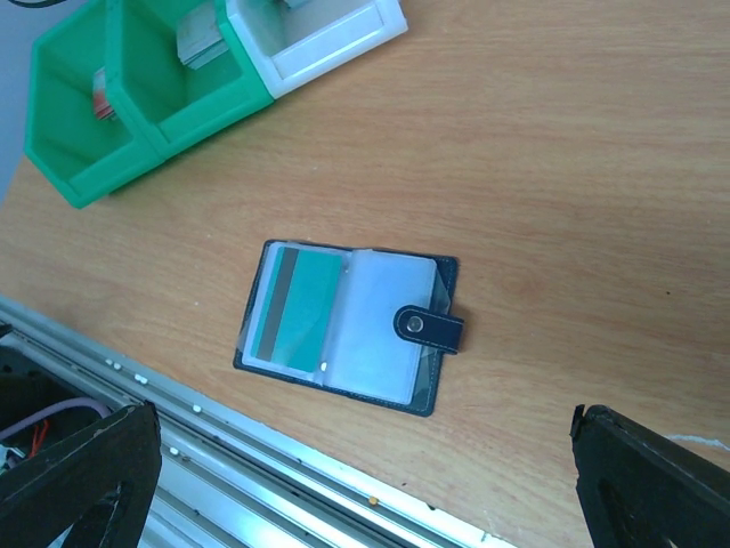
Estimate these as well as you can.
### Should I tell someone to clear more table space for the card holder near (x=350, y=322) than for the teal credit card near (x=305, y=276)?
[A] no
[B] yes
B

### Is the statement that the card holder near (x=350, y=322) outsizes the teal credit card near (x=305, y=276) in real life untrue?
[A] no
[B] yes
A

